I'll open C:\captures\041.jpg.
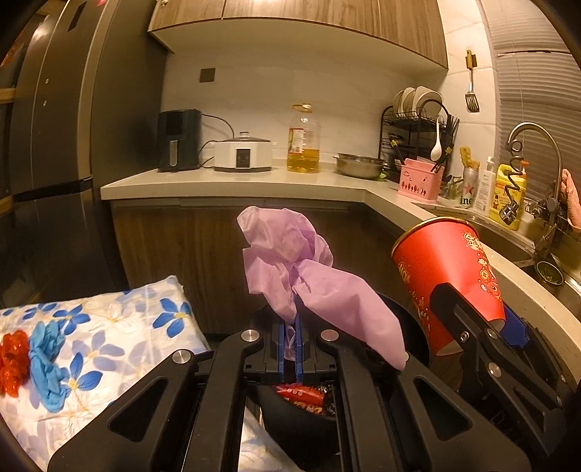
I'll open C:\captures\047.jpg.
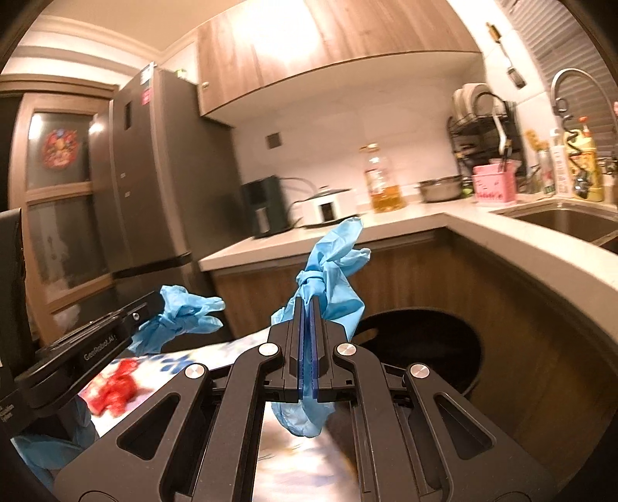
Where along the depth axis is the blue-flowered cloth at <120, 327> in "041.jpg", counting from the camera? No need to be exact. 29 centimeters.
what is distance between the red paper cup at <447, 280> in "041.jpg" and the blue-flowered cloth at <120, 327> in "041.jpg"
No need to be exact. 44 centimeters.
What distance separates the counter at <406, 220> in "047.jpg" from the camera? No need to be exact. 72 centimeters.
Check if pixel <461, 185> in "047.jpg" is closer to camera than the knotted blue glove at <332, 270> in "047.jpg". No.
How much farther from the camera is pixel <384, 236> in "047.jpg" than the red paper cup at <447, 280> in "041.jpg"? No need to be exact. 64 centimeters.
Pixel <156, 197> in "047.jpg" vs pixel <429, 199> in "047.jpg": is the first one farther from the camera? No.
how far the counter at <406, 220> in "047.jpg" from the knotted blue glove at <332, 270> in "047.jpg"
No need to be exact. 66 centimeters.
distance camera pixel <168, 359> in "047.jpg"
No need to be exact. 46 centimeters.
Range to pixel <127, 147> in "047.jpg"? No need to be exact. 78 centimeters.
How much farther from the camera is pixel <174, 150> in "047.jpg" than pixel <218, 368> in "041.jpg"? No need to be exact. 79 centimeters.
